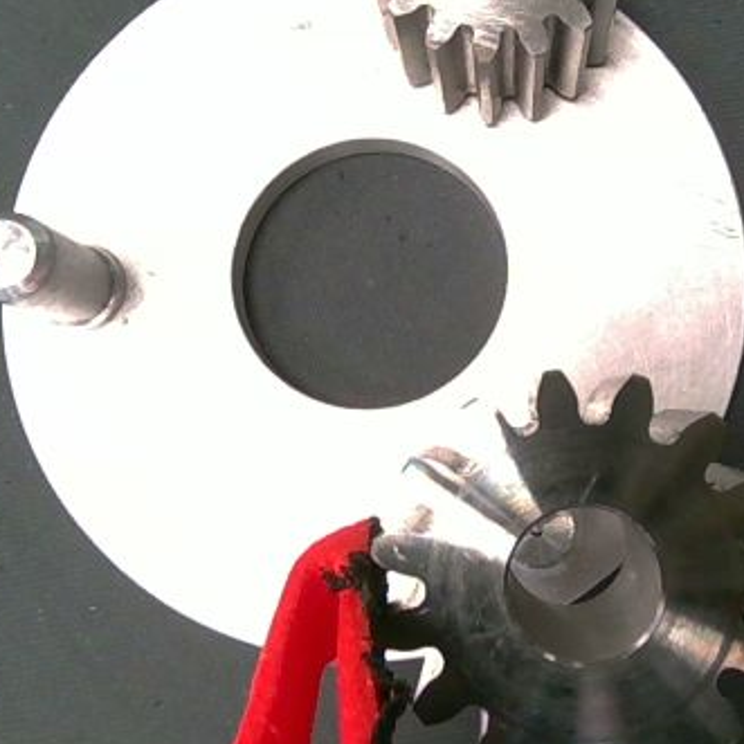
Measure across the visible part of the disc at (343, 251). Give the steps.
True size ≈ 13.3 cm
Edge pixels: (21, 413), (682, 82)
Size in pixels = √((682 − 21)² + (413 − 82)²) = 739 px
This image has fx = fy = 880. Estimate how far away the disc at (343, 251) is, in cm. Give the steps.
Distance from the camera = focal length × true size / size in pixels = 880 × 13.3 / 739 = 15.8 cm
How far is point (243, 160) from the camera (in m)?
0.16
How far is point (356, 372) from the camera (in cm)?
16.1
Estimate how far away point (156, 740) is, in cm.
15.2
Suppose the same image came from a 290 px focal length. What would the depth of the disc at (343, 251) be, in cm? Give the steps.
Distance from the camera = focal length × true size / size in pixels = 290 × 13.3 / 739 = 5.2 cm
